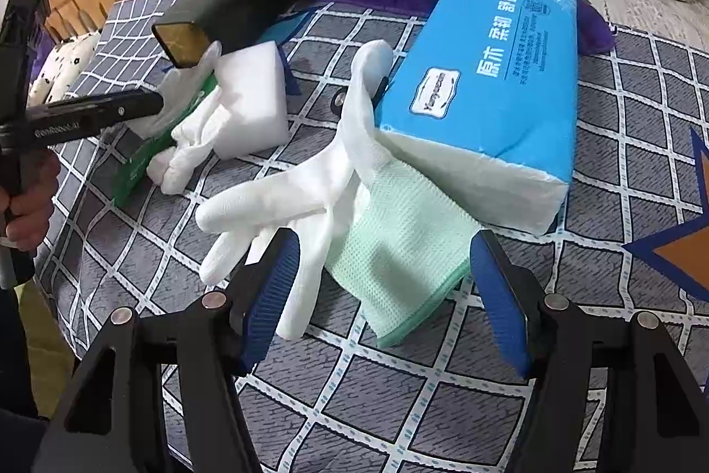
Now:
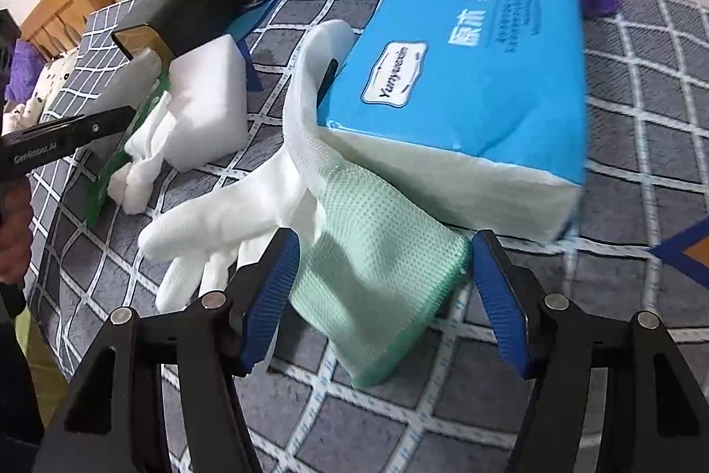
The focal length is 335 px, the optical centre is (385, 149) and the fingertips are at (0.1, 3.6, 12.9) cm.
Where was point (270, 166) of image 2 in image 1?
[320, 159]
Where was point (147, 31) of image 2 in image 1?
[192, 28]
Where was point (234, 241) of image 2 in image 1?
[283, 219]
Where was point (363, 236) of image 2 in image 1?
[400, 219]
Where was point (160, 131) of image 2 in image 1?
[212, 121]
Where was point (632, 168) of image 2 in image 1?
[613, 181]
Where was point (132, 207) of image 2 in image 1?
[171, 188]
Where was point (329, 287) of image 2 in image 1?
[366, 260]
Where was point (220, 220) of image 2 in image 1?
[274, 201]
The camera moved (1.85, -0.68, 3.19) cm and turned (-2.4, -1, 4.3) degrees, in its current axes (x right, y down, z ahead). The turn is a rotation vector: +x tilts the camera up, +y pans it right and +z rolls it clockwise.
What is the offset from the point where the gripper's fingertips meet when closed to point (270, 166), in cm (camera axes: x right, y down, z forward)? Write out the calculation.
In image 1: (320, 159)
Lens distortion: small
Corrected for the turn = (320, 159) rotated by (2.4, 1, -4.3) degrees = (326, 150)
Parallax in x = 326 - 270 = 56 px
Pixels from centre = 326 - 385 = -59 px
Depth = (focal length * move right - pixels from centre * move ahead) / parallax = (335 * 1.85 - (-59) * 3.19) / 56 = (619.75 - (-188.21)) / 56 = 807.96 / 56 = 14.4 cm
Right of the camera ~ -5.1 cm
Down from the camera ~ 0.8 cm
Offset = (right, down, depth) - fingertips = (-5.1, 0.8, 14.4) - (0.1, 3.6, 12.9) = (-5.2, -2.8, 1.5) cm
Between the fingers? no
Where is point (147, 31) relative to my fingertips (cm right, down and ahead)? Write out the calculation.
In image 1: (192, 28)
Lens distortion: too large to triangulate
Depth by eye ~ 18.7 cm
Right of the camera ~ -17.3 cm
Down from the camera ~ -8.6 cm
Offset = (right, down, depth) - fingertips = (-17.3, -8.6, 18.7) - (0.1, 3.6, 12.9) = (-17.4, -12.2, 5.8) cm
Between the fingers? no
